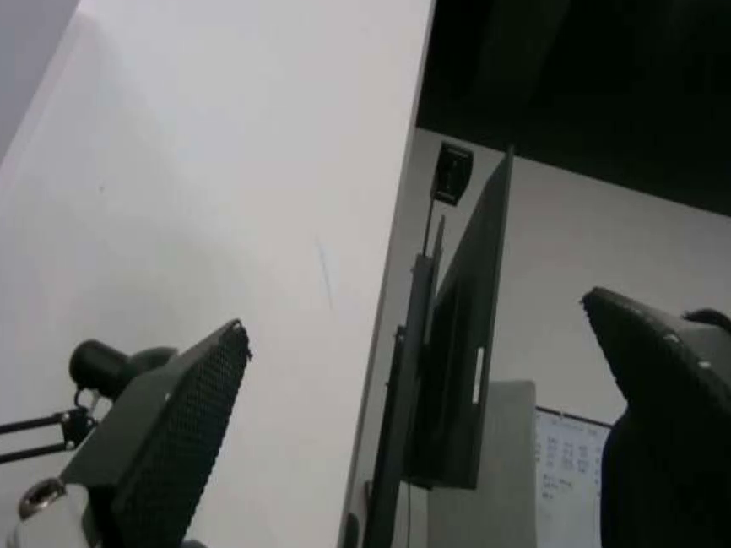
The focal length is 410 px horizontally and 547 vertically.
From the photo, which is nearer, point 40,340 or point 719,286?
point 40,340

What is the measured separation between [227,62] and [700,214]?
3.429 m

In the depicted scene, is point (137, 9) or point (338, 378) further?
point (137, 9)

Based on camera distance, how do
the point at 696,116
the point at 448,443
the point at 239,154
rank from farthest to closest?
the point at 696,116 → the point at 239,154 → the point at 448,443

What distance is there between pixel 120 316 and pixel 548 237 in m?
2.693

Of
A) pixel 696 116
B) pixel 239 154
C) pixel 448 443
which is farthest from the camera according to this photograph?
pixel 696 116

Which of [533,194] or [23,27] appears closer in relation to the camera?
[23,27]

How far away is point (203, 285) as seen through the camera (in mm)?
832

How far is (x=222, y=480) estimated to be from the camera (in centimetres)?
75.0

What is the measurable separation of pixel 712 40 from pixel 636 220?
931 mm

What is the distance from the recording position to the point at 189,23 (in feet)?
3.177

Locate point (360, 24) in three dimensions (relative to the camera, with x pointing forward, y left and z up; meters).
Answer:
(1.001, 0.012, 0.449)

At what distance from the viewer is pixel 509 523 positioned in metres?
1.444

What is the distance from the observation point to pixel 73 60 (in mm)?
928

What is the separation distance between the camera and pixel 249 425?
0.776 metres

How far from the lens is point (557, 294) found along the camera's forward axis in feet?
8.992

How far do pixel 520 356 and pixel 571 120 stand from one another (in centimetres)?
135.4

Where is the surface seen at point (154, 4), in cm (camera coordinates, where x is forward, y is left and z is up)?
(97.4, 48.7, 46.8)

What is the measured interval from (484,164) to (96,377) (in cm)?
279.0

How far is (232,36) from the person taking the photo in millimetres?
968

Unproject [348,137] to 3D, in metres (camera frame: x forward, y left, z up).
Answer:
(0.929, 0.037, 0.228)

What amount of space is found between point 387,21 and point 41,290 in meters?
0.856

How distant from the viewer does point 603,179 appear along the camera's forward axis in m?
3.023
